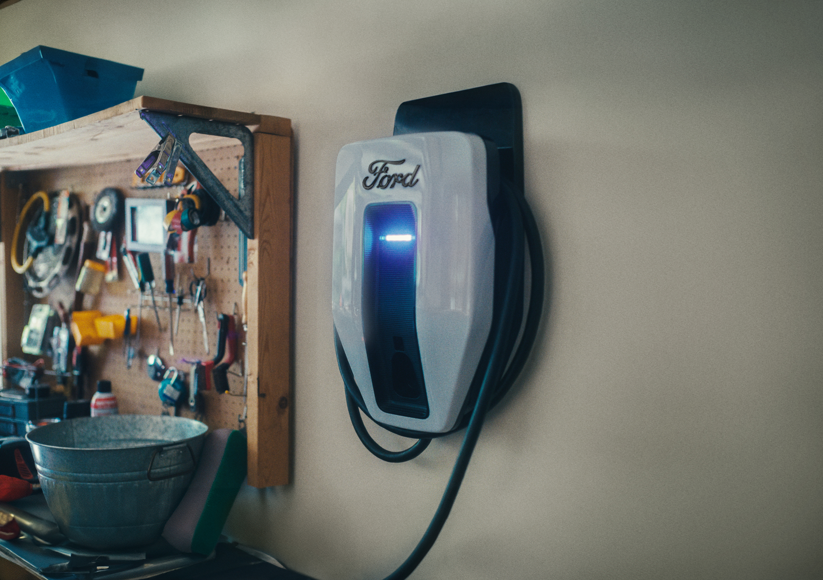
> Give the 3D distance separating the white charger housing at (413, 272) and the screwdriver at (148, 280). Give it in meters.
0.860 m
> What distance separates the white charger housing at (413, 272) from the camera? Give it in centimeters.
152.5 cm
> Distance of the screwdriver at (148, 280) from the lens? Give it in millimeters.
2172 mm
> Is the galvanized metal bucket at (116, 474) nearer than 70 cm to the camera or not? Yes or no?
no
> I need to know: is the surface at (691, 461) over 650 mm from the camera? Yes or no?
yes
